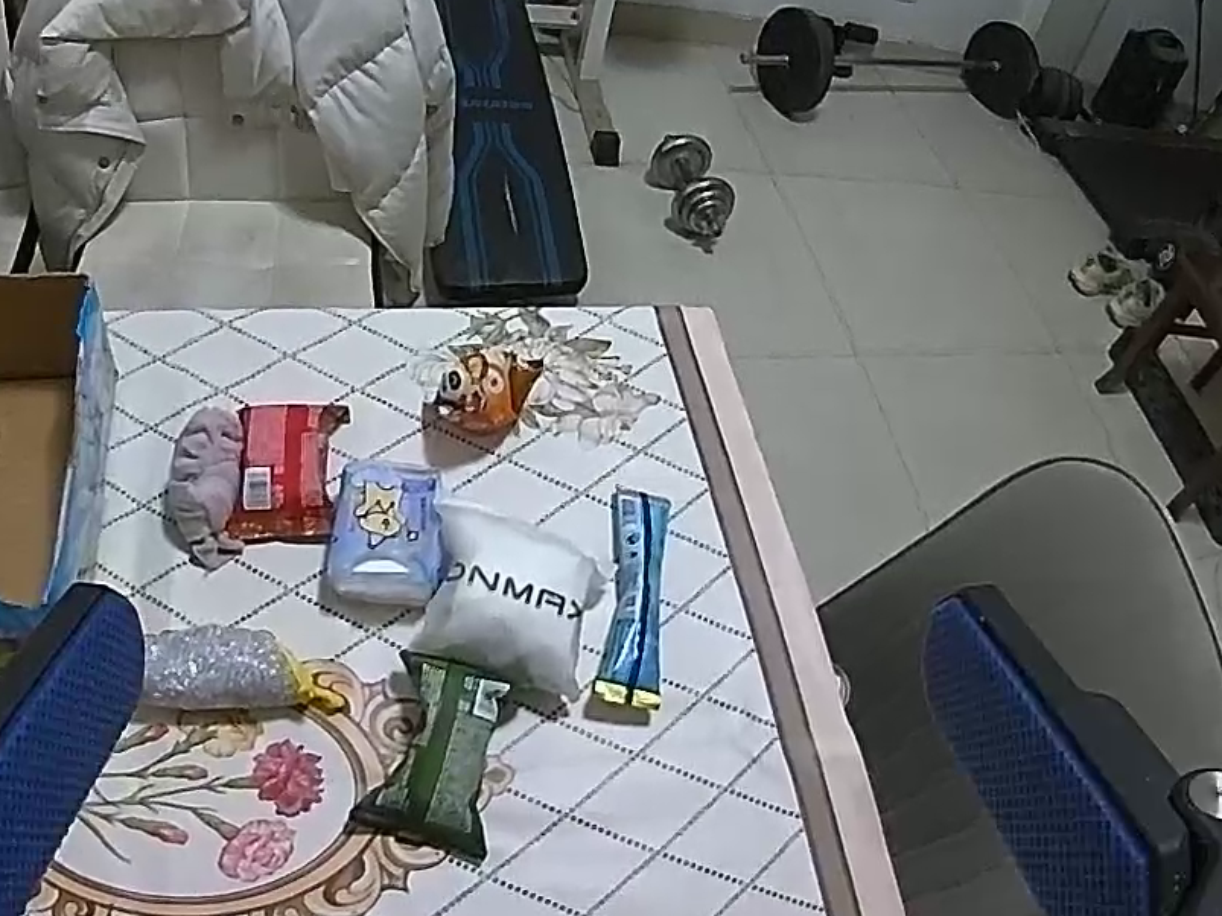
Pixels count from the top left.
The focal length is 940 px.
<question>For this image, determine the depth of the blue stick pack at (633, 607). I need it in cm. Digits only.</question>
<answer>63.2</answer>
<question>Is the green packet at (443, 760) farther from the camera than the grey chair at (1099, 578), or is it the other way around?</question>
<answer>grey chair</answer>
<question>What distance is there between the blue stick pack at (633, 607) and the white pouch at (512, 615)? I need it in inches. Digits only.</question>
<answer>3.8</answer>
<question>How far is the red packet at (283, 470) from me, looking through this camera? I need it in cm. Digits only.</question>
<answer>64.8</answer>
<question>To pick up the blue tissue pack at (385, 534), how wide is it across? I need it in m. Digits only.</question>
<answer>0.076</answer>
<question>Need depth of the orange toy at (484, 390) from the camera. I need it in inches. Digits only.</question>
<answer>27.8</answer>
